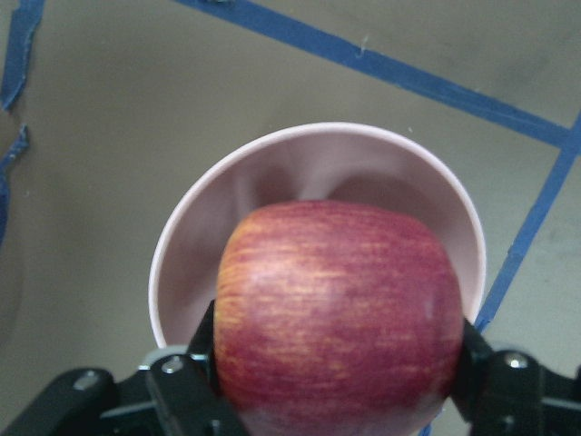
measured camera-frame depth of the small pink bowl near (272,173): 16.3 cm
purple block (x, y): purple block not found
